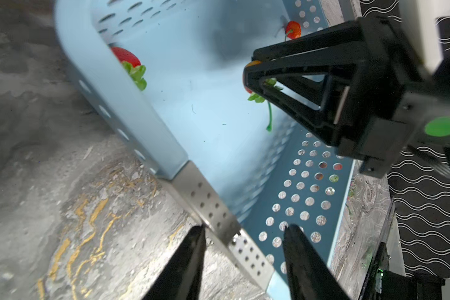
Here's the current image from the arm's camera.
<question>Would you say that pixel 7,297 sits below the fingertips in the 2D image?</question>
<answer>yes</answer>
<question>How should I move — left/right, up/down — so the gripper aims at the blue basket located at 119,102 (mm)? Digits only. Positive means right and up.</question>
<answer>[-48, 57]</answer>
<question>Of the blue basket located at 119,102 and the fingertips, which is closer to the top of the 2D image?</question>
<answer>the blue basket located at 119,102</answer>
